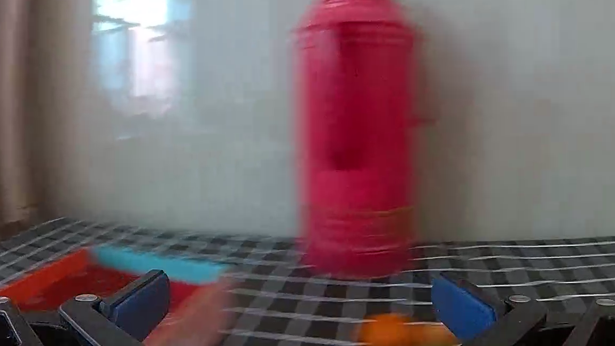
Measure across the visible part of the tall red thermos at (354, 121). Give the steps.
Physical span ~ 13.8 cm
Edge pixels: (297, 121), (417, 121)
Span in the image = 417 - 297 = 120 px
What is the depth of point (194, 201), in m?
0.628
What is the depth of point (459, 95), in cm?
52.0
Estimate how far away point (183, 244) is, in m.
0.555
